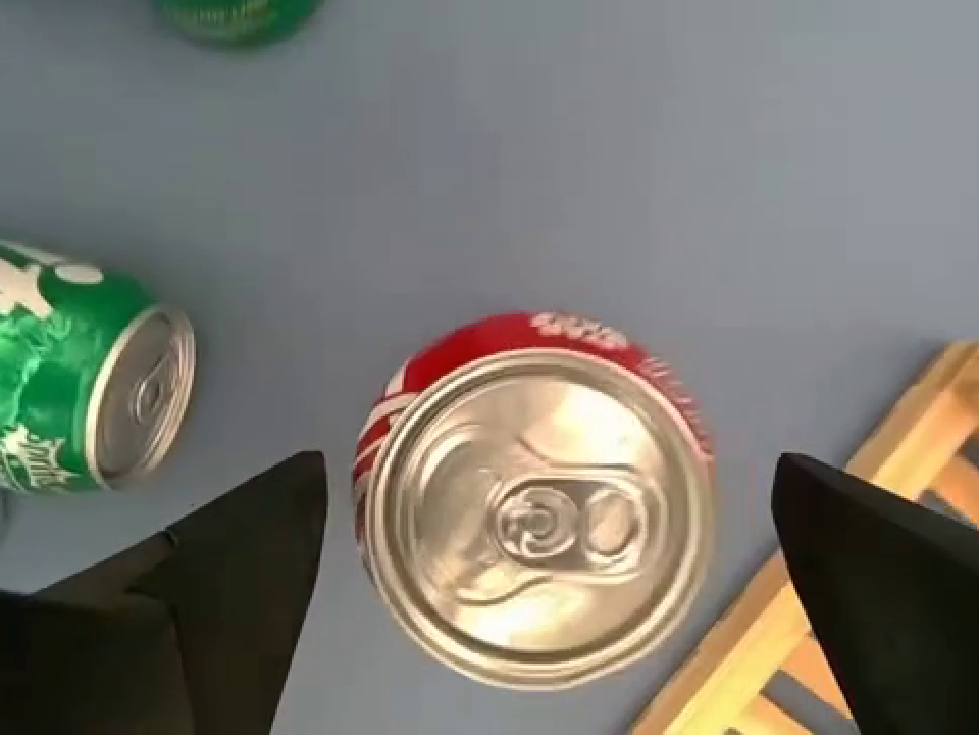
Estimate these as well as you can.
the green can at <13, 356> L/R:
left
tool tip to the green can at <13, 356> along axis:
4.7 cm
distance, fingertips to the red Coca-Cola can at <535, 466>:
0.8 cm
